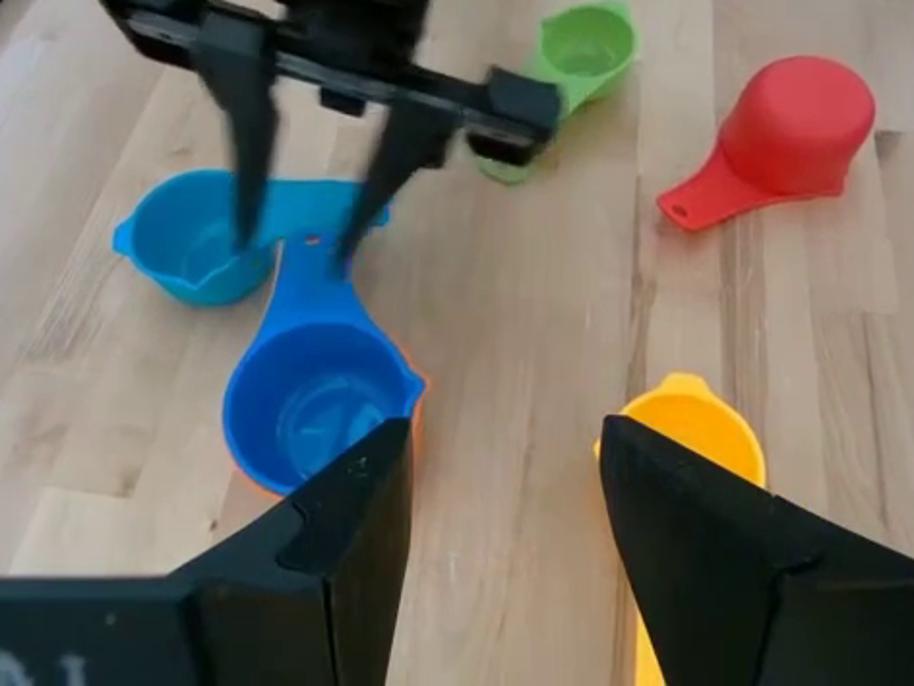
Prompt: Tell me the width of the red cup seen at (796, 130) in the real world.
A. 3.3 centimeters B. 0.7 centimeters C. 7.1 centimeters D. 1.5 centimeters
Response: C. 7.1 centimeters

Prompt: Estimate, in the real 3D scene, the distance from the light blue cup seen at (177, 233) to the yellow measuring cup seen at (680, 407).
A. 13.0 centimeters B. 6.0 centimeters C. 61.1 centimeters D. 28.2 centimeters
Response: D. 28.2 centimeters

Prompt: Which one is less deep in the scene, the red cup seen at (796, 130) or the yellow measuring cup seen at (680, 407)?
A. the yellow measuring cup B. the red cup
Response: A. the yellow measuring cup

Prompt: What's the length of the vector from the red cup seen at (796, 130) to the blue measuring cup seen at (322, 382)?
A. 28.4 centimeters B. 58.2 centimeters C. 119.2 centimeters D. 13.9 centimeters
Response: A. 28.4 centimeters

